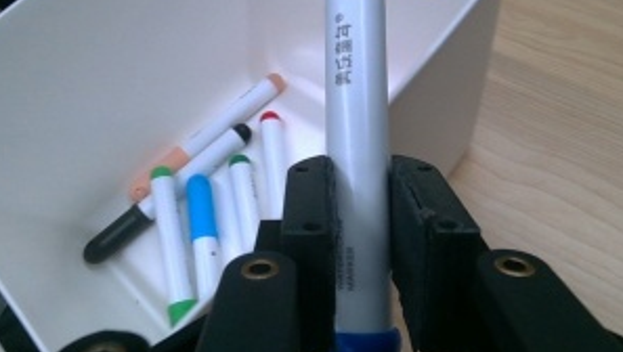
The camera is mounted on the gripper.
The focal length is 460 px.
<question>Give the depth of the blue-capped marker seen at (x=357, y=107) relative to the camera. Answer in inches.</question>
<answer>About 3.8 inches.</answer>
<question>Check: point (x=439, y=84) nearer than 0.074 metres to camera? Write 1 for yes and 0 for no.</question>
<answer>0</answer>
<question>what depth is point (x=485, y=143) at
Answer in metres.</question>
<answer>Looks like 0.292 metres.</answer>
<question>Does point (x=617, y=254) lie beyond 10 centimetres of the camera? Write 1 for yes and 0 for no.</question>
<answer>1</answer>
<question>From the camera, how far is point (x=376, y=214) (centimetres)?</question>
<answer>It's roughly 9.4 centimetres from the lens.</answer>
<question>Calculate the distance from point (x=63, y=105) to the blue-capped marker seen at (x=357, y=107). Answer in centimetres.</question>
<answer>About 21.5 centimetres, straight-line.</answer>
